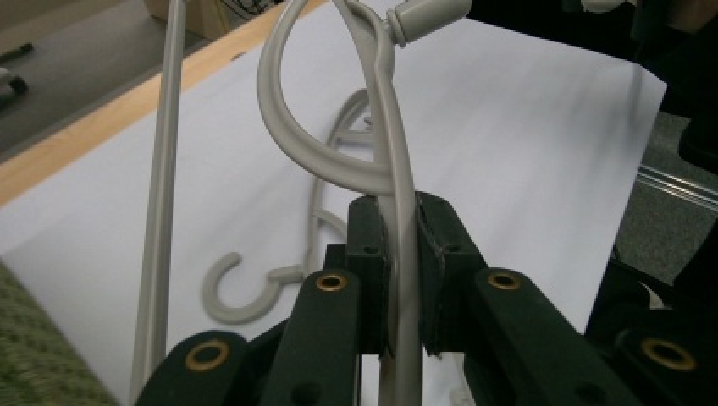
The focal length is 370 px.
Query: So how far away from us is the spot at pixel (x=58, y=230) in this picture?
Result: 338 mm
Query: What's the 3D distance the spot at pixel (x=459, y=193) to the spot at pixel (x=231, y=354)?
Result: 321 mm
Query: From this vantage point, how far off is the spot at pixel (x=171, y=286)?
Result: 301 mm
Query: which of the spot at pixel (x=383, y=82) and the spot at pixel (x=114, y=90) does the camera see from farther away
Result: the spot at pixel (x=114, y=90)
